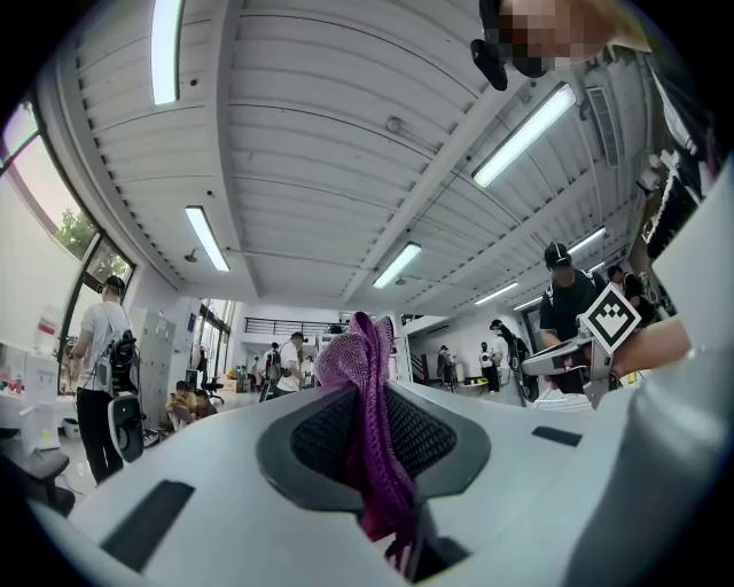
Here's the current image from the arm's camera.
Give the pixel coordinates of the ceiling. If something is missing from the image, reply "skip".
(344, 139)

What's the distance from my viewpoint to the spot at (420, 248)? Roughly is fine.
211 cm

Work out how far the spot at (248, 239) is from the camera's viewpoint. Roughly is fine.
213 cm

